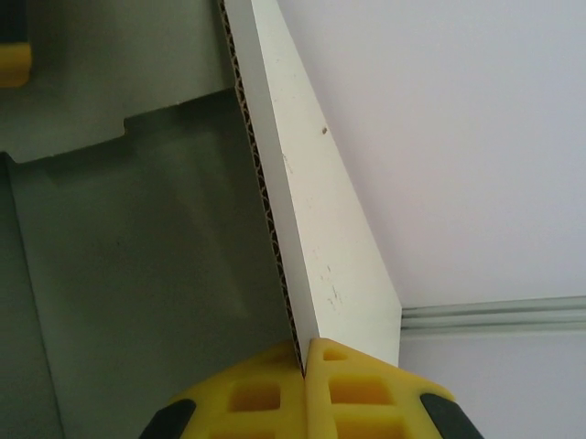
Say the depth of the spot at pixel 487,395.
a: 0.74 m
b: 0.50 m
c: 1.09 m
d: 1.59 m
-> b
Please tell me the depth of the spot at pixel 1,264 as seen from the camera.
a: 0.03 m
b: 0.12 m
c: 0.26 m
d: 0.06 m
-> b
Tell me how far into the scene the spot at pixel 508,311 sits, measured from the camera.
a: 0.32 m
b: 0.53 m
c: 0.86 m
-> b
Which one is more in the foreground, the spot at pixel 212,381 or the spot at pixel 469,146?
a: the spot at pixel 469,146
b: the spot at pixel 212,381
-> b
